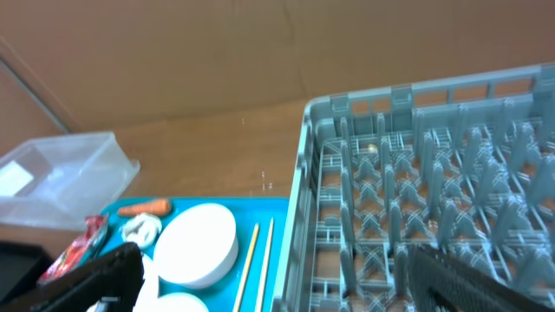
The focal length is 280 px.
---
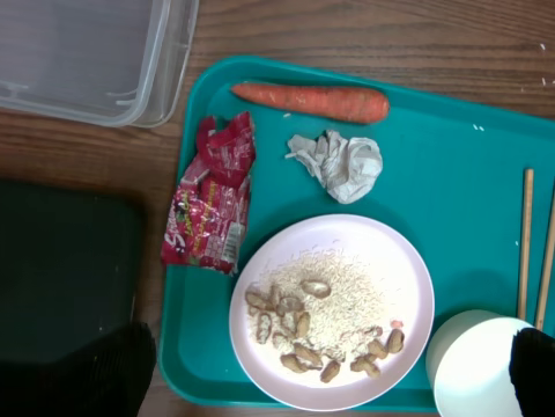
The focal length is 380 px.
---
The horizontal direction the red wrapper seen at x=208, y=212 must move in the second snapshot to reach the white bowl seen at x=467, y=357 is right.
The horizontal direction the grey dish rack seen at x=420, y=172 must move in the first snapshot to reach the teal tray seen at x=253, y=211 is left.
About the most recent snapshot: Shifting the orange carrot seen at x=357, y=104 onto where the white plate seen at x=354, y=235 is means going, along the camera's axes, 0.1 centimetres to the left, 10.8 centimetres down and 3.4 centimetres forward.
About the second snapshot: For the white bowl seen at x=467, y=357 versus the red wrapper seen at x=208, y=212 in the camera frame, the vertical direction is down.
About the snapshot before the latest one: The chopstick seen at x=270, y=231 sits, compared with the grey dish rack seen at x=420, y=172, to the left in the photo.
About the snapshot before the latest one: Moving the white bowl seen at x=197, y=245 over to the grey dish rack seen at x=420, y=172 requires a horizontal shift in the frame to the right.
